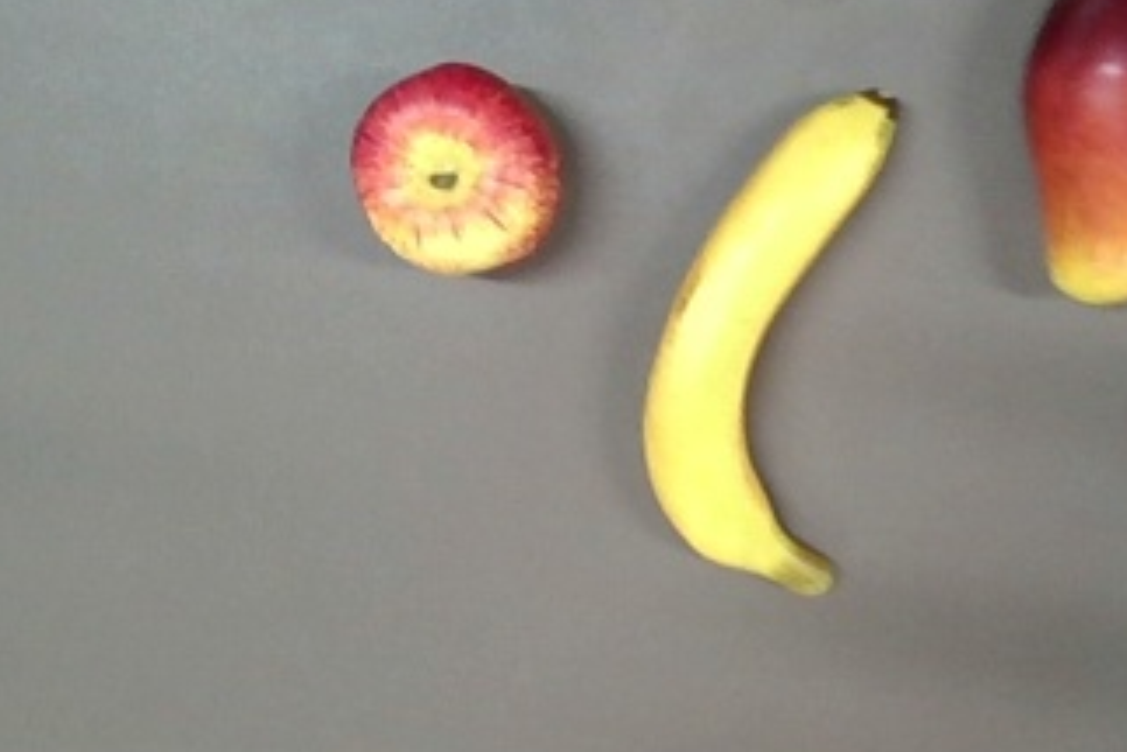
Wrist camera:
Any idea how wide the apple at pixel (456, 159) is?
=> Approximately 6.9 cm
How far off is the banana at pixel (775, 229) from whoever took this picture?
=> Approximately 48.5 cm
